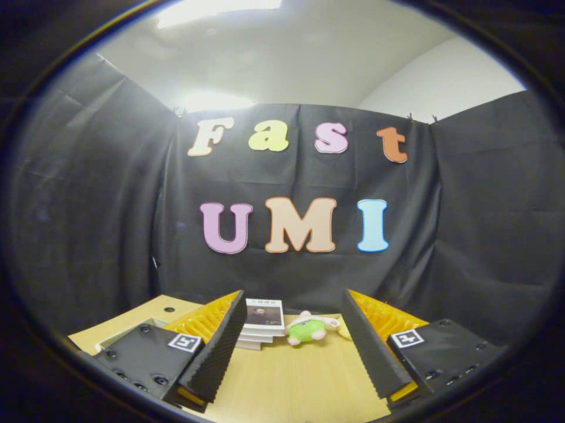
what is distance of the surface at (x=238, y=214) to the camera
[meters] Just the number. 1.04
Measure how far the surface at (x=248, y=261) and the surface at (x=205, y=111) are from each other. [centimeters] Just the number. 122
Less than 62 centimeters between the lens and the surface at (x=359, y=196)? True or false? False.
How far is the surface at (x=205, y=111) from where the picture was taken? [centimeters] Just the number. 116
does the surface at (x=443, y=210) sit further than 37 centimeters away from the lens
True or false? True.
